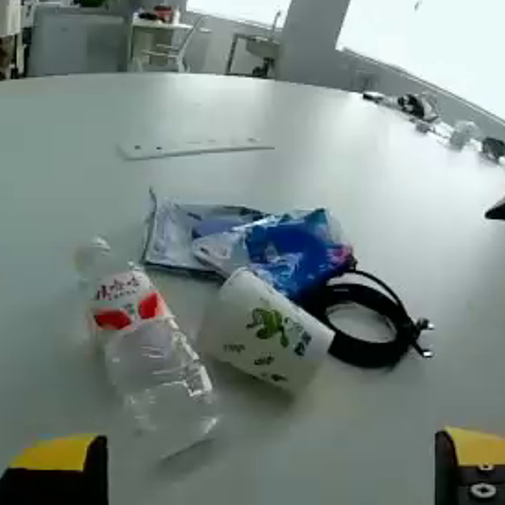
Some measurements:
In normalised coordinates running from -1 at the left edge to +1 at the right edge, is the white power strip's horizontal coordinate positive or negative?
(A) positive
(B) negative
B
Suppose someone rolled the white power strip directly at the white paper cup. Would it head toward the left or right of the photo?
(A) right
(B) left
A
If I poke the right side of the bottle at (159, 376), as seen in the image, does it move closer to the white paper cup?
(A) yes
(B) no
B
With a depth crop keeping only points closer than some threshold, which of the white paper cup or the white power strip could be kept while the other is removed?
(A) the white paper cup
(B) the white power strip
A
